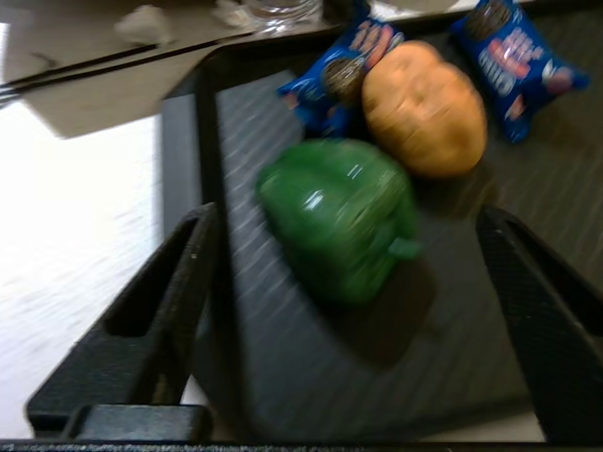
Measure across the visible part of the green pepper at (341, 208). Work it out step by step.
Real span ≈ 9.1 cm
Endpoints: (305, 141), (382, 284)
Span in the image = sqrt((382 - 305)^2 + (284 - 141)^2) = 162 px
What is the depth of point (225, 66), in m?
0.351
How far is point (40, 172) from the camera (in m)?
0.320
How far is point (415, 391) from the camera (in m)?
0.222
